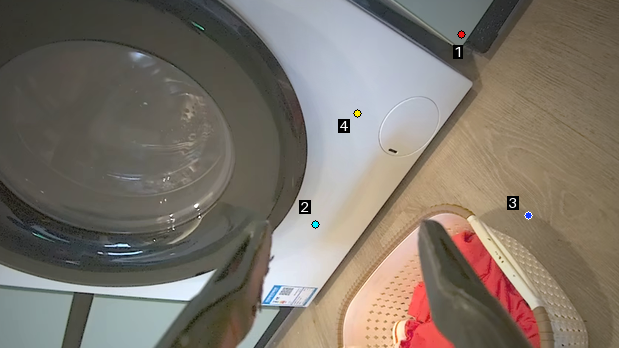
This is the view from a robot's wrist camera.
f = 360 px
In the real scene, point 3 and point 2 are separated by 0.36m, point to point.
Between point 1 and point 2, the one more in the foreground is point 1.
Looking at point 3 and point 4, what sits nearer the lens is point 3.
